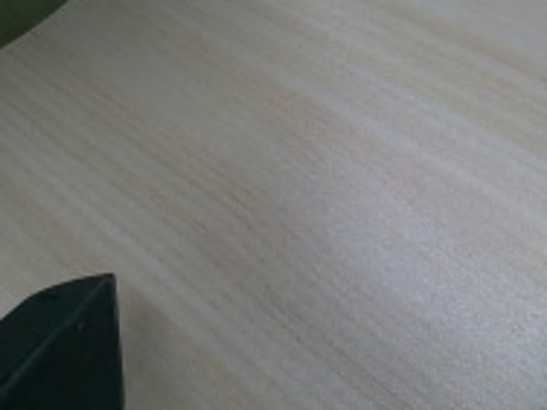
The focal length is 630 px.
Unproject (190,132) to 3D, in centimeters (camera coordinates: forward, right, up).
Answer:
(13.7, -1.7, 1.5)

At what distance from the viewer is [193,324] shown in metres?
0.113

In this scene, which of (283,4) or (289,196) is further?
(283,4)

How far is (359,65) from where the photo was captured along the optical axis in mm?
145

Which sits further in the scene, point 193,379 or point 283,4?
point 283,4

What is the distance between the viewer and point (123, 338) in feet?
0.369

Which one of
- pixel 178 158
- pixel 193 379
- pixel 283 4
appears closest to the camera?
pixel 193 379

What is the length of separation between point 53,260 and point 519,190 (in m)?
0.091

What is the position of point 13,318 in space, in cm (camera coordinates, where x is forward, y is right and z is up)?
(7.6, -3.1, -1.4)

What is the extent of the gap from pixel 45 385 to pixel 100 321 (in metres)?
0.015

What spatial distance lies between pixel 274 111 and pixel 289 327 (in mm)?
50

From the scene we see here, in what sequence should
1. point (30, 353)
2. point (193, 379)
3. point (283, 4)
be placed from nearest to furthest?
1. point (30, 353)
2. point (193, 379)
3. point (283, 4)

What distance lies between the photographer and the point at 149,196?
0.129 meters

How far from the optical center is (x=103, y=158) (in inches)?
5.31

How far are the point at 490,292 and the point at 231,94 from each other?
70mm

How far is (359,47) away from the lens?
148mm

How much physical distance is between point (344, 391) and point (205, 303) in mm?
30

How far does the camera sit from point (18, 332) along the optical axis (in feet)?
0.236

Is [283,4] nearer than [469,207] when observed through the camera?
No

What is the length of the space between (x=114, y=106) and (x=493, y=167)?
8.2 centimetres

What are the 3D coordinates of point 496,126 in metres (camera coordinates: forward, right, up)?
(0.133, 0.047, 0.017)

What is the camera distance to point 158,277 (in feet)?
0.389

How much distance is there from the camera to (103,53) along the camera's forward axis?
0.152m
